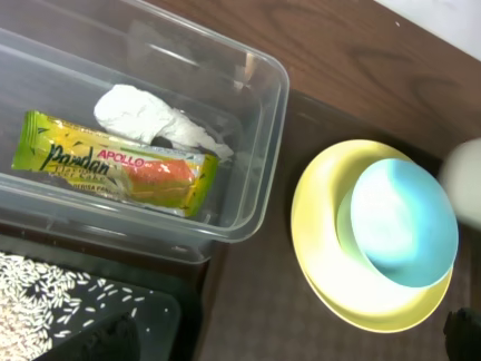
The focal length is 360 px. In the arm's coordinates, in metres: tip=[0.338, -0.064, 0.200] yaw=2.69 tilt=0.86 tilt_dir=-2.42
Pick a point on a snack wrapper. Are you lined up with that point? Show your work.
Snack wrapper: pixel (114, 164)
Where the gripper would land, going straight down: (178, 321)
Offset right in the image ≈ -0.061 m
Offset up in the image ≈ 0.110 m
Image right, in the arm's axes = (cos(yaw), sin(yaw)) = (cos(2.69), sin(2.69)) = (-0.900, 0.436)
Image up, in the arm's axes = (-sin(yaw), cos(yaw)) = (-0.436, -0.900)
Move = offset right × image right + offset up × image up = -0.061 × (-0.900, 0.436) + 0.110 × (-0.436, -0.900) = (0.007, -0.126) m
Goal = tip + move = (0.338, -0.064) + (0.007, -0.126) = (0.345, -0.190) m
Length of the move = √(0.007² + (-0.126)²) = 0.126 m
Lined up (within 0.02 m)? 0.126 ≥ 0.02, so no
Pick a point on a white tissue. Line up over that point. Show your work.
White tissue: pixel (154, 117)
Where the gripper would land, going straight down: (178, 321)
Offset right in the image ≈ -0.038 m
Offset up in the image ≈ 0.148 m
Image right, in the arm's axes = (cos(yaw), sin(yaw)) = (cos(2.69), sin(2.69)) = (-0.900, 0.436)
Image up, in the arm's axes = (-sin(yaw), cos(yaw)) = (-0.436, -0.900)
Move = offset right × image right + offset up × image up = -0.038 × (-0.900, 0.436) + 0.148 × (-0.436, -0.900) = (-0.030, -0.150) m
Goal = tip + move = (0.338, -0.064) + (-0.030, -0.150) = (0.308, -0.214) m
Length of the move = √((-0.030)² + (-0.150)²) = 0.153 m
Lined up before moving (within 0.02 m)? 0.153 ≥ 0.02, so no
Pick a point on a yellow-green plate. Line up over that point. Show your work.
Yellow-green plate: pixel (378, 310)
Where the gripper would land, going straight down: (178, 321)
Offset right in the image ≈ 0.182 m
Offset up in the image ≈ 0.013 m
Image right, in the arm's axes = (cos(yaw), sin(yaw)) = (cos(2.69), sin(2.69)) = (-0.900, 0.436)
Image up, in the arm's axes = (-sin(yaw), cos(yaw)) = (-0.436, -0.900)
Move = offset right × image right + offset up × image up = 0.182 × (-0.900, 0.436) + 0.013 × (-0.436, -0.900) = (-0.169, 0.068) m
Goal = tip + move = (0.338, -0.064) + (-0.169, 0.068) = (0.169, 0.004) m
Length of the move = √((-0.169)² + 0.068²) = 0.182 m
Lined up before moving (within 0.02 m)? 0.182 ≥ 0.02, so no
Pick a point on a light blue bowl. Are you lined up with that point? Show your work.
Light blue bowl: pixel (399, 223)
Where the gripper would land, going straight down: (178, 321)
Offset right in the image ≈ 0.207 m
Offset up in the image ≈ 0.099 m
Image right, in the arm's axes = (cos(yaw), sin(yaw)) = (cos(2.69), sin(2.69)) = (-0.900, 0.436)
Image up, in the arm's axes = (-sin(yaw), cos(yaw)) = (-0.436, -0.900)
Move = offset right × image right + offset up × image up = 0.207 × (-0.900, 0.436) + 0.099 × (-0.436, -0.900) = (-0.229, 0.001) m
Goal = tip + move = (0.338, -0.064) + (-0.229, 0.001) = (0.109, -0.063) m
Length of the move = √((-0.229)² + 0.001²) = 0.229 m
Lined up (within 0.02 m)? 0.229 ≥ 0.02, so no
